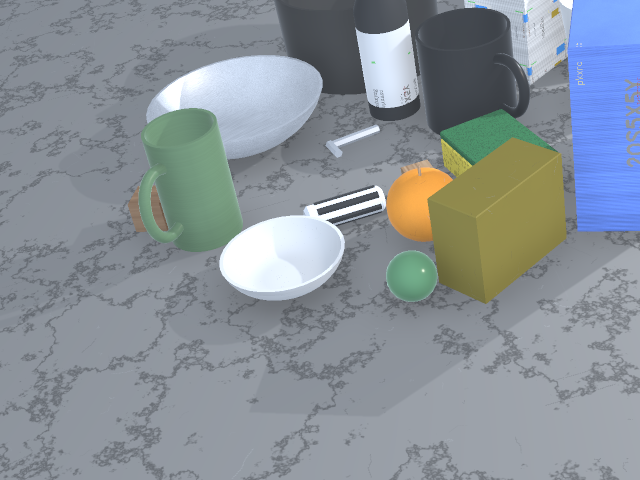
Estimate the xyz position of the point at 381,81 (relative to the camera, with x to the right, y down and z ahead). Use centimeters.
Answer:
(5.9, -15.2, 111.5)

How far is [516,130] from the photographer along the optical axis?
1.014 metres

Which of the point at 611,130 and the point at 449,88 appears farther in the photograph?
the point at 449,88

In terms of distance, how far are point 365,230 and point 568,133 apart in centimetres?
22.0

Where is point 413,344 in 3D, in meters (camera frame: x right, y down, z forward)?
(0.069, 0.078, 0.864)

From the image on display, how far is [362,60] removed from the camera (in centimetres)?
111.9

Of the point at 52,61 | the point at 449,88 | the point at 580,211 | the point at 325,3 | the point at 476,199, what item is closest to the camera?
the point at 476,199

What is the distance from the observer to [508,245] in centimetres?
88.1

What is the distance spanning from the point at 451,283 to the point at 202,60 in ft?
1.763

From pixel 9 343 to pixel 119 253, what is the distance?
13.2cm

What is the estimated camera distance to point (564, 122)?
1082 millimetres

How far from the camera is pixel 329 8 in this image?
130.7 cm

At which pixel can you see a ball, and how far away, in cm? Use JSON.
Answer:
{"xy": [411, 276], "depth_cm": 87.9}

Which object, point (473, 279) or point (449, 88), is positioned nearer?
point (473, 279)

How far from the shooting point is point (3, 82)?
137.0 centimetres

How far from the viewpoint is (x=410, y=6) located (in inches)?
45.64

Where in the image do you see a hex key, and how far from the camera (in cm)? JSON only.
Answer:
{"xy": [350, 139], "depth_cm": 111.4}

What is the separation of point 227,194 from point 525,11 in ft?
1.126

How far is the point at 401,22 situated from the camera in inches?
42.80
